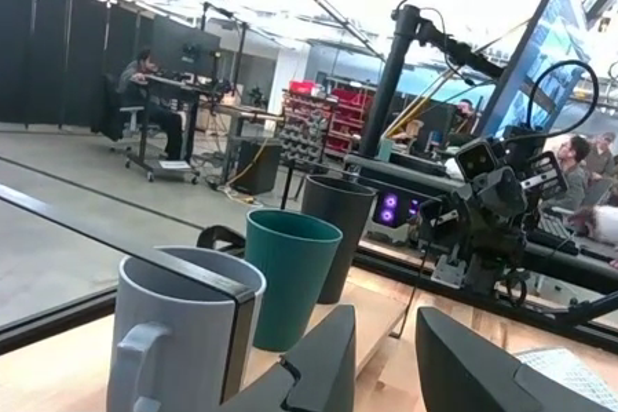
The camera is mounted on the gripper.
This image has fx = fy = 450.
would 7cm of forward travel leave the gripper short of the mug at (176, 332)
Yes.
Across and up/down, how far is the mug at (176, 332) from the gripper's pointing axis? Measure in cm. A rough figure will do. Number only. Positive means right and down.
-10, 7
